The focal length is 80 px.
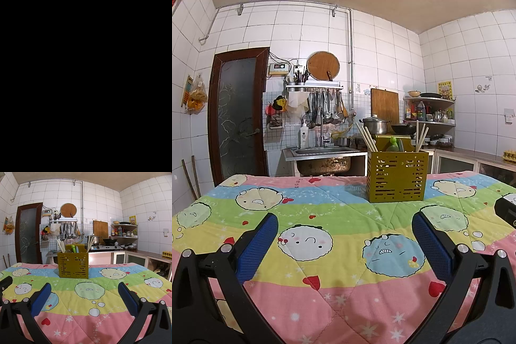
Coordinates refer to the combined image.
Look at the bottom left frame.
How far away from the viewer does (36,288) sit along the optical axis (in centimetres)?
27.8

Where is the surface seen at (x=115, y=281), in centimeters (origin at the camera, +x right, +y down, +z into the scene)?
(13.2, 10.5, 33.9)

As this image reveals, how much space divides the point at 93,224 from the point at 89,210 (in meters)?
0.36

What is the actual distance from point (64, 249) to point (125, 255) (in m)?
1.52

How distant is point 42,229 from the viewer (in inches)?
58.01

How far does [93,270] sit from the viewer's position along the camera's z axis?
1.558 feet

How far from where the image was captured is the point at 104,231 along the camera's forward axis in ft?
6.47

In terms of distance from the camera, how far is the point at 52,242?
5.253 feet

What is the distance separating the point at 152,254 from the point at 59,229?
6.250 ft

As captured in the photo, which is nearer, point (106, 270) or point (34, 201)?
point (106, 270)

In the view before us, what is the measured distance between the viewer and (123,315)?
157 millimetres

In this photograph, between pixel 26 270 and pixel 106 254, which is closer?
pixel 26 270

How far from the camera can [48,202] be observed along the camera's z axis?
1.38 m

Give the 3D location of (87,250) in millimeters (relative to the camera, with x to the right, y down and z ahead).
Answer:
(6, -38, 436)

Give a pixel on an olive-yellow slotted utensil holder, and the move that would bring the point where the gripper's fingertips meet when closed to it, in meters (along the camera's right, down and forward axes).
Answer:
(73, 265), offset (-0.057, -0.002, 0.261)

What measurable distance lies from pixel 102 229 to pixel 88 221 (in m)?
0.41

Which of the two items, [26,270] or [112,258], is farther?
[112,258]

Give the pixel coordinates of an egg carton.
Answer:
(169, 254)

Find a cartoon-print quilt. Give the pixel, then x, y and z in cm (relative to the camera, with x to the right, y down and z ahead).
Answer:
(97, 299), at (3.7, 13.4, 23.9)

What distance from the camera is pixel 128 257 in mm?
1566
